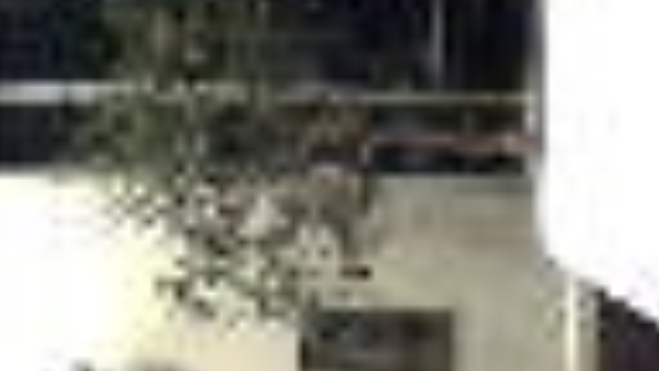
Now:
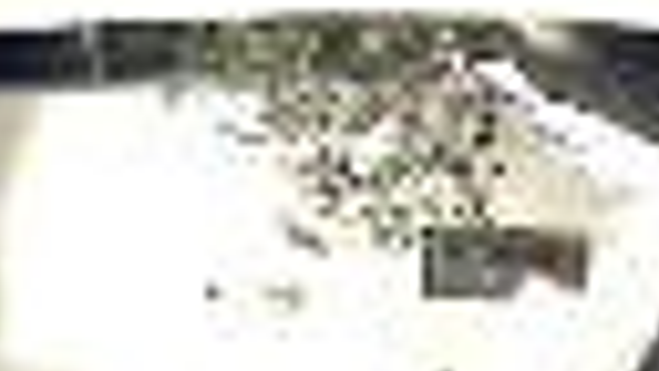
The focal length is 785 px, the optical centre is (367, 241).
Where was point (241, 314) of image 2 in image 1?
out of view
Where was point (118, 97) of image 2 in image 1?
out of view
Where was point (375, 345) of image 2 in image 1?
out of view
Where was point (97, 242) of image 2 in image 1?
out of view
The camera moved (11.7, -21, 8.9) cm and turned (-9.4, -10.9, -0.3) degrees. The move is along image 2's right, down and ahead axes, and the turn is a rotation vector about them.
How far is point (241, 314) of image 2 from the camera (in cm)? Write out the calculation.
In image 1: out of view, so can't triangulate
Depth by eye ≈ 346.5 cm
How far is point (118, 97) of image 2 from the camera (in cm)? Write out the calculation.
In image 1: out of view, so can't triangulate
Depth by eye ≈ 347.3 cm
